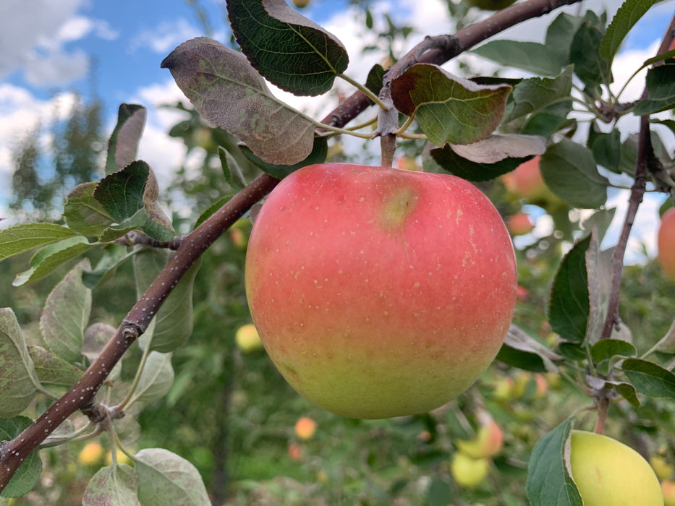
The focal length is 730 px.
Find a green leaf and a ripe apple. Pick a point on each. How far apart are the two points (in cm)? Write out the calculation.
Green leaf: pixel (239, 100), depth ≈ 21.2 cm
Ripe apple: pixel (380, 287), depth ≈ 20.8 cm
Difference in the image plane ≈ 6.7 cm
Depth difference = 21.2 - 20.8 = 0.4 cm
Straight-line distance = sqrt(difference in the image plane^2 + depth difference^2) = sqrt(6.7^2 + 0.4^2) = 6.7 cm
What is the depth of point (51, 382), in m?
0.249
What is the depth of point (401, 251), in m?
0.210
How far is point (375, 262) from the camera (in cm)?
20.8
